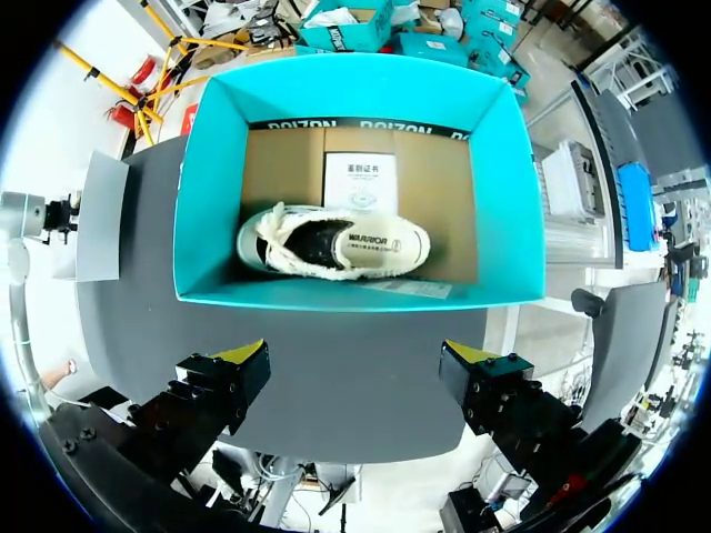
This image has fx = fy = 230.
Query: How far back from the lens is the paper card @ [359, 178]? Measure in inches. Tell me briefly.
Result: From where the picture was taken, the paper card @ [359, 178] is about 14 in away.
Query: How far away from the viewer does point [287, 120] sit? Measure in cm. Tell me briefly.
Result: In this image, the depth of point [287, 120] is roughly 32 cm.
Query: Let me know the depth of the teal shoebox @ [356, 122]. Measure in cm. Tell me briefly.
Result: The estimated depth of the teal shoebox @ [356, 122] from the camera is 32 cm.
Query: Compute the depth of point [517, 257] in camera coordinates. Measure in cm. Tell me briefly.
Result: Measured from the camera, point [517, 257] is 25 cm away.
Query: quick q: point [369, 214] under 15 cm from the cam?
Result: no
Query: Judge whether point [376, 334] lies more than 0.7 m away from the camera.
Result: no
